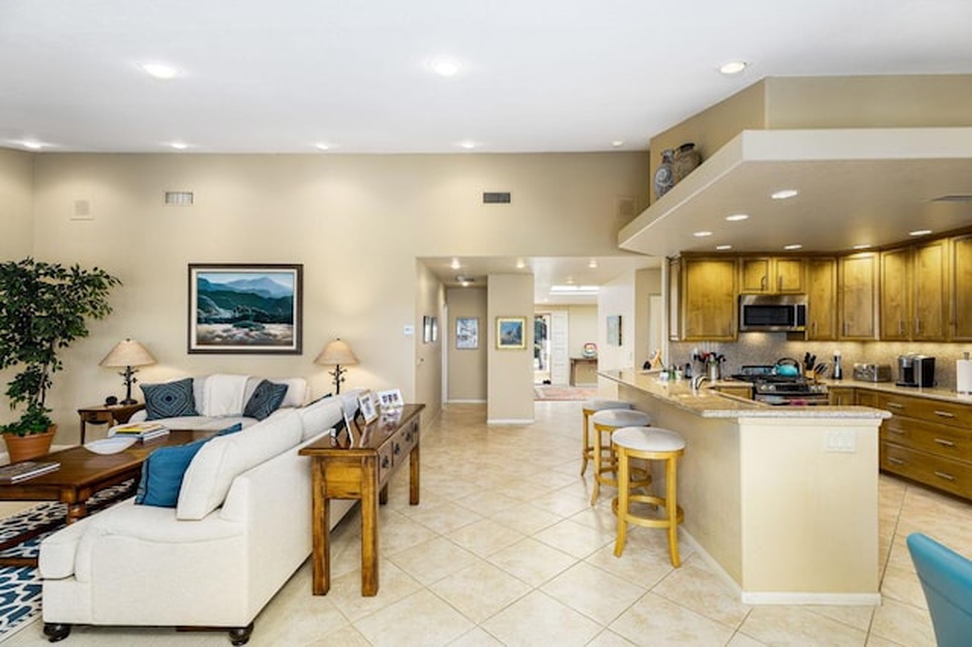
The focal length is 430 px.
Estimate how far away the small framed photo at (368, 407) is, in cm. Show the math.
Endpoints: (364, 391), (371, 423)
Physical size ~ 21.5 cm
Size in pixels = sqrt((371 - 364)**2 + (423 - 391)**2) = 33 px
Distance from the camera = focal length * physical size / size in pixels = 430 * 21.5 / 33 = 280.2 cm
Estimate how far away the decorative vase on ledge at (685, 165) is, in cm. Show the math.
Endpoints: (693, 142), (674, 183)
Physical size ~ 38.5 cm
Size in pixels = sqrt((693 - 674)**2 + (183 - 142)**2) = 45 px
Distance from the camera = focal length * physical size / size in pixels = 430 * 38.5 / 45 = 367.9 cm
